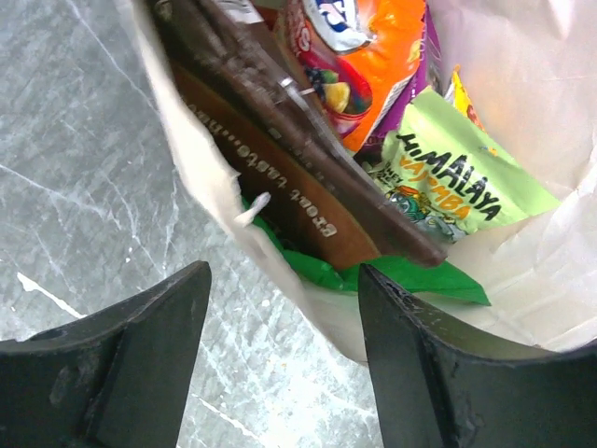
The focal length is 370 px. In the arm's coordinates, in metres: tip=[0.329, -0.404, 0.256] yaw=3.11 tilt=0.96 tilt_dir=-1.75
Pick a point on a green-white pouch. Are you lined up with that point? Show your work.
Green-white pouch: pixel (452, 177)
Going straight down, the gripper lands at: (287, 269)
Offset right in the image ~ 0.092 m
Offset up in the image ~ 0.049 m
Image right, in the arm's axes = (cos(yaw), sin(yaw)) = (cos(3.11), sin(3.11)) = (-1.000, 0.032)
Image up, in the arm's axes = (-sin(yaw), cos(yaw)) = (-0.032, -1.000)
Move = offset right * image right + offset up * image up = 0.092 * (-1.000, 0.032) + 0.049 * (-0.032, -1.000) = (-0.094, -0.046) m
Target = tip + move = (0.329, -0.404) + (-0.094, -0.046) = (0.235, -0.450) m
Distance to move = sqrt((-0.094)**2 + (-0.046)**2) = 0.105 m
Lined up (within 0.02 m)? 0.105 >= 0.02, so no
